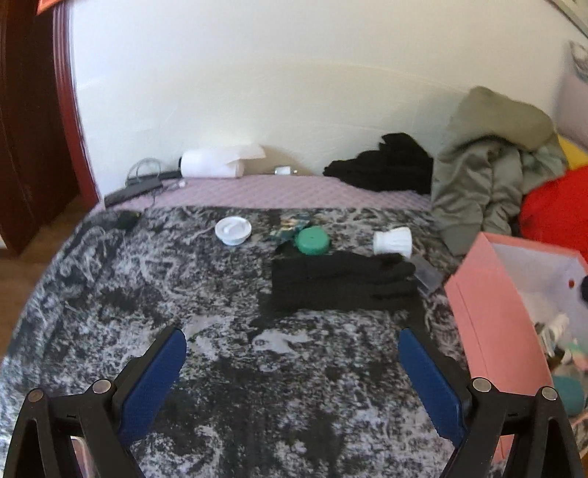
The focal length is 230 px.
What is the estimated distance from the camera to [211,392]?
0.25 m

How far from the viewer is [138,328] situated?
1.011ft

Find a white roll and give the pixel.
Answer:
[213, 164]

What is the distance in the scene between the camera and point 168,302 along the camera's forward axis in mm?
353

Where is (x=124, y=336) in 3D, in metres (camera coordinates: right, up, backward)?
(-0.257, -0.138, -0.291)

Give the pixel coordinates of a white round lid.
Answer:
(233, 230)

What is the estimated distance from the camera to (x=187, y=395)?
244 millimetres

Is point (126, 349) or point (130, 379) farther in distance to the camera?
point (126, 349)

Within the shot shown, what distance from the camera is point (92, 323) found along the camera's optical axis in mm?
296

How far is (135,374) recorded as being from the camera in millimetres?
67

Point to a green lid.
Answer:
(312,241)

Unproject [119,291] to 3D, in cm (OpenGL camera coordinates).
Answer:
(-31.1, -7.9, -35.6)

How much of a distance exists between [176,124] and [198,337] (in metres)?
0.64

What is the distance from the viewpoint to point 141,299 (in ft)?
1.15

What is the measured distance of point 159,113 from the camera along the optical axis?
58.6 cm

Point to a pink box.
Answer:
(489, 316)

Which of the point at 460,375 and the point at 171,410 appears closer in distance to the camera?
the point at 460,375

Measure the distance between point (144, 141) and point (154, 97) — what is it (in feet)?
0.51

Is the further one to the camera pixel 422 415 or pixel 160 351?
pixel 422 415

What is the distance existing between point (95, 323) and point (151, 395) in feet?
1.21

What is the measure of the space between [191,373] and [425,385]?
0.29 m

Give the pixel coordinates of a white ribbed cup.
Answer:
(393, 241)
